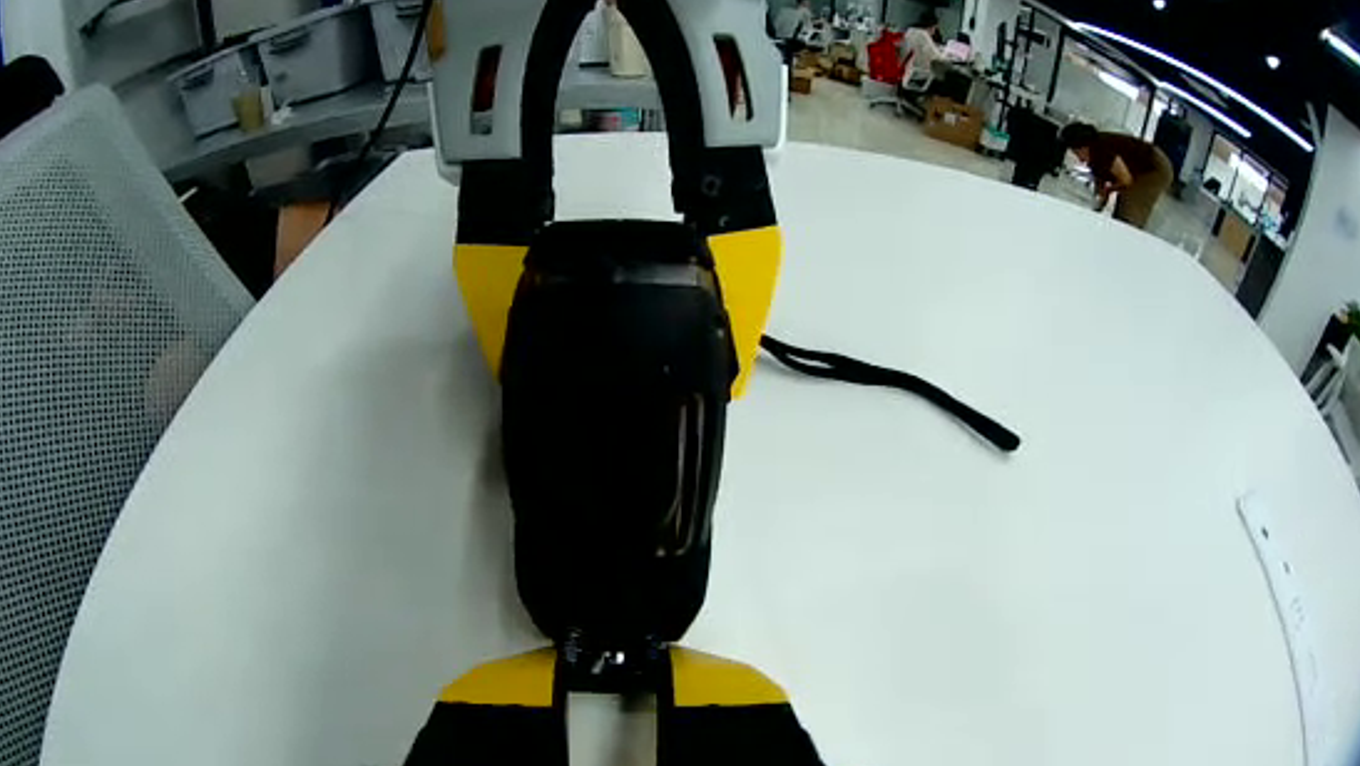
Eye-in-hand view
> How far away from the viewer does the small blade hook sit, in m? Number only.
0.106
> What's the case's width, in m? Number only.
0.041
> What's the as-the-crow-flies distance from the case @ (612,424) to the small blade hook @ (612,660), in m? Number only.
0.054
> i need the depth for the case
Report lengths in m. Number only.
0.091
